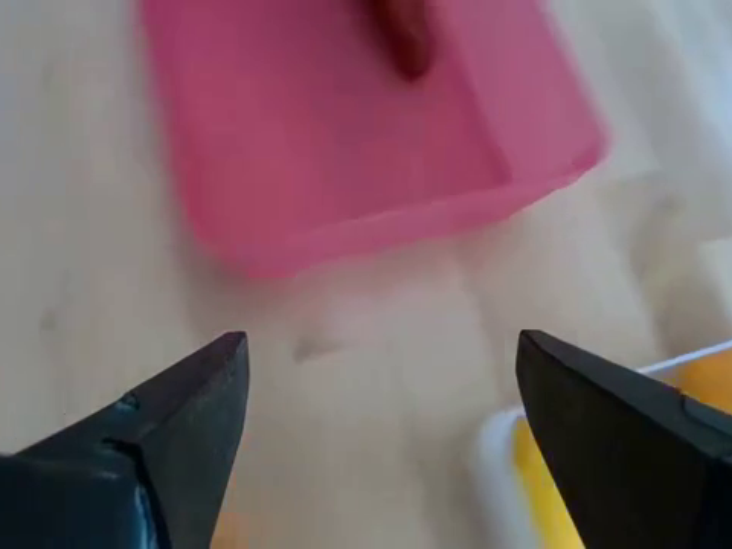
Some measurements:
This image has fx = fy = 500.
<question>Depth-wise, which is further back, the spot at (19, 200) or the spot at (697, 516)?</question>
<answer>The spot at (19, 200).</answer>
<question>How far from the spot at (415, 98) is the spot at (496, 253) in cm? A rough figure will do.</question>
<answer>Around 10 cm.</answer>
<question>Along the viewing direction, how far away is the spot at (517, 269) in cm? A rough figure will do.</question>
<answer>Around 27 cm.</answer>
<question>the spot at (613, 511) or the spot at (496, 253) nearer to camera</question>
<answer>The spot at (613, 511).</answer>
